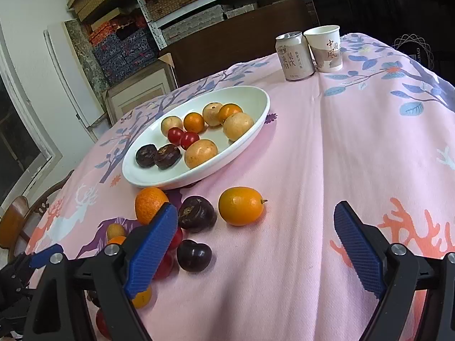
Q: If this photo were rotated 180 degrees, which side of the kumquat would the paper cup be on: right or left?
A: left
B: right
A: A
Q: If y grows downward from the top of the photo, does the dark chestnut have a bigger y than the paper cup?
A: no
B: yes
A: B
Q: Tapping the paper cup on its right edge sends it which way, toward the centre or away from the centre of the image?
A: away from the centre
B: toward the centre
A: B
